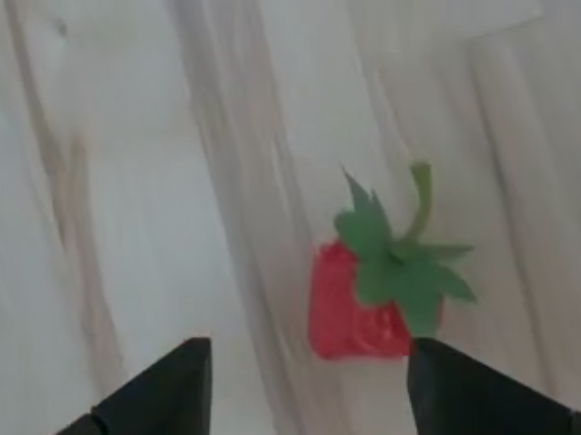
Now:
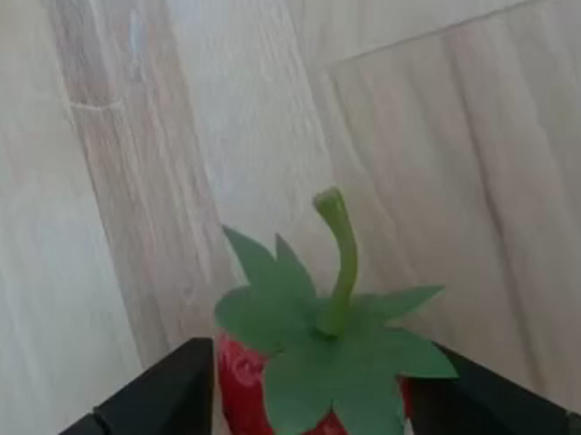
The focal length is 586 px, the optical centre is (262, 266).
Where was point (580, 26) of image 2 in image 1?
[563, 39]
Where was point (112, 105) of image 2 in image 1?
[221, 94]
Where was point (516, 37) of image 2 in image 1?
[517, 46]
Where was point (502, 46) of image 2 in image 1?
[506, 53]
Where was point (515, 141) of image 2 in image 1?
[514, 121]
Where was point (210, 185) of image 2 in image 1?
[291, 151]
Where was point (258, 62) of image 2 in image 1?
[328, 63]
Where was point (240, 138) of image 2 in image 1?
[314, 118]
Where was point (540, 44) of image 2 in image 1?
[534, 51]
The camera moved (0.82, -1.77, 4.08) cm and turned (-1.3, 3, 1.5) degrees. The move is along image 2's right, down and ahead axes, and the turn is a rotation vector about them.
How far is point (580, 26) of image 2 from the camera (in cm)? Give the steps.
In image 1: (563, 39)
Lens distortion: small
Without the rotation = (563, 39) rotated by (1.3, -3, -1.5) degrees = (522, 22)
Parallax in x = 522 - 580 = -58 px
Pixels from centre = 522 - 262 = 260 px
Depth = (focal length * move right - pixels from centre * move ahead) / parallax = (586 * 0.82 - 260 * 4.08) / (-58) = (480.52 - 1060.8) / (-58) = -580.28 / (-58) = 10.0 cm
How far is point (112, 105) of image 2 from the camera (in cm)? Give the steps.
In image 1: (221, 94)
Lens distortion: small
Without the rotation = (221, 94) rotated by (1.3, -3, -1.5) degrees = (185, 80)
Parallax in x = 185 - 112 = 73 px
Pixels from centre = 185 - 262 = -77 px
Depth = (focal length * move right - pixels from centre * move ahead) / parallax = (586 * 0.82 - (-77) * 4.08) / 73 = (480.52 - (-314.16)) / 73 = 794.68 / 73 = 10.9 cm
